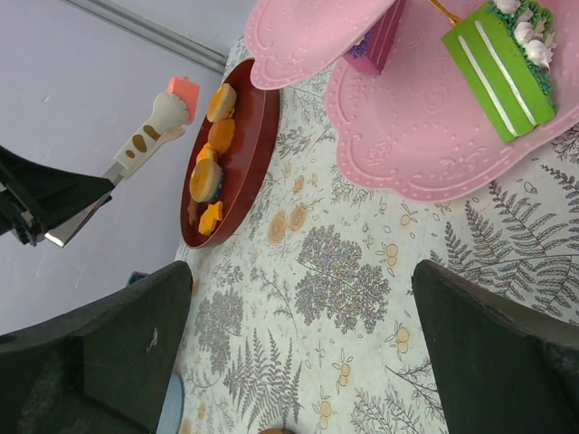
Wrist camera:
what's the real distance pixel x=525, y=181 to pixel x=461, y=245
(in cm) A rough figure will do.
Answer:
5
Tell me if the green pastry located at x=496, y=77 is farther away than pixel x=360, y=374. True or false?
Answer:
False.
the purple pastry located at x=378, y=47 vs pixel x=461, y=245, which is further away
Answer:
purple pastry located at x=378, y=47
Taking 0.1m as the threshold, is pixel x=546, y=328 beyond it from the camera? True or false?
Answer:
False.
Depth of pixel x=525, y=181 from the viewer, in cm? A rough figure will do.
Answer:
21
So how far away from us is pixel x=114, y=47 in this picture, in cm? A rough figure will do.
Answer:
74
